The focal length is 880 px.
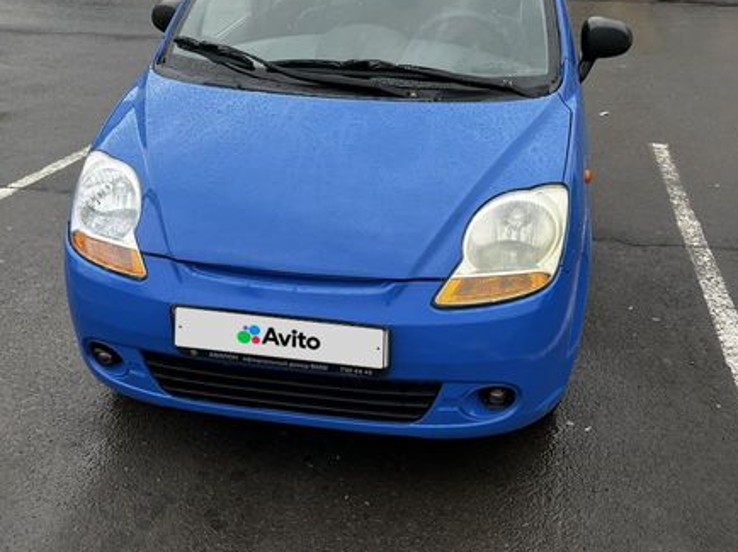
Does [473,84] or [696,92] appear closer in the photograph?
[473,84]

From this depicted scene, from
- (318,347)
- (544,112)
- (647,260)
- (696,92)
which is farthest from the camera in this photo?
(696,92)

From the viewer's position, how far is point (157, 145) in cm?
307

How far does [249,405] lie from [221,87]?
1.31 meters

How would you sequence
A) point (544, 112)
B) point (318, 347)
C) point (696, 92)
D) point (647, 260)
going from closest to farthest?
1. point (318, 347)
2. point (544, 112)
3. point (647, 260)
4. point (696, 92)

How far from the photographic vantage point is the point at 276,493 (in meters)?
2.93

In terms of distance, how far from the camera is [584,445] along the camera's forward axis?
3202 mm

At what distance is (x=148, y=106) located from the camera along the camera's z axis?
333 centimetres

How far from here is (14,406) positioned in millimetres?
3407

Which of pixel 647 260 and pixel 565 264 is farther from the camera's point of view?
pixel 647 260

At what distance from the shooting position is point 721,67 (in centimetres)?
960

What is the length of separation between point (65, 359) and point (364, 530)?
5.42 feet

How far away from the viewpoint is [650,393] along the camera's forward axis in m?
3.52

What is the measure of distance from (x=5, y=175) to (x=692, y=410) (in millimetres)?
4666

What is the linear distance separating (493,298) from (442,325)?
7.4 inches

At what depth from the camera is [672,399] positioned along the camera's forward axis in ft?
11.4

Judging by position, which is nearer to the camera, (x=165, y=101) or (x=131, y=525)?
(x=131, y=525)

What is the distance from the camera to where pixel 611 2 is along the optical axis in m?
14.2

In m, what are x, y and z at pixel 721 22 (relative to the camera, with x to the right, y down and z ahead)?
(4.92, -3.53, 12.30)

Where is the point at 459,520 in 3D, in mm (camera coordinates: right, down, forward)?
(293, 788, 2838)

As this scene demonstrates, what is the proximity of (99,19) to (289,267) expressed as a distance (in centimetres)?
1114

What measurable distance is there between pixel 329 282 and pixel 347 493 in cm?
78

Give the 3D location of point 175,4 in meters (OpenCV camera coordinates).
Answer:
(-0.94, -1.33, 4.31)
